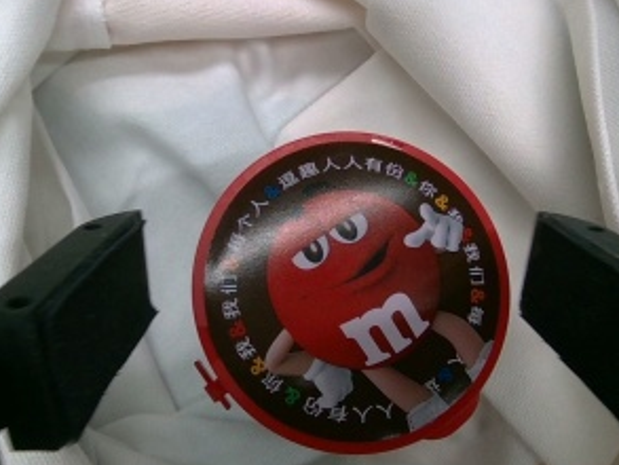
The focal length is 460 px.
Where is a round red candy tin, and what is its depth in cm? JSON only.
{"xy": [351, 277], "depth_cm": 8.9}
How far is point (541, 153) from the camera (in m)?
0.141
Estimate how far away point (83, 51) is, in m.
0.171
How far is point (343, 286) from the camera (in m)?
0.088
